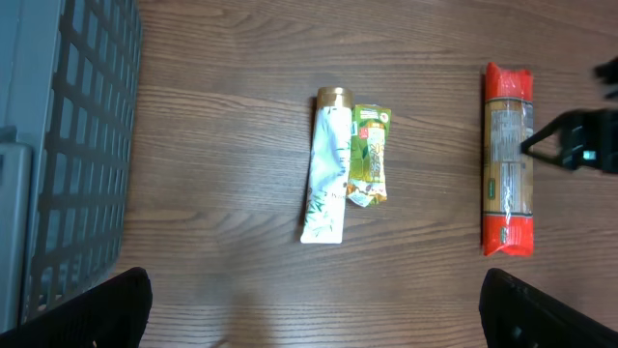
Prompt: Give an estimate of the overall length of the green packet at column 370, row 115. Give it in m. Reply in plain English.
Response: The overall length of the green packet at column 370, row 115 works out to 0.139 metres.

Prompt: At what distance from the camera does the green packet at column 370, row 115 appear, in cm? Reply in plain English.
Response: The green packet at column 370, row 115 sits 43.2 centimetres from the camera.

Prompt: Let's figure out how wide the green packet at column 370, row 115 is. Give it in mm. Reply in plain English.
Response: The true width of the green packet at column 370, row 115 is 44 millimetres.

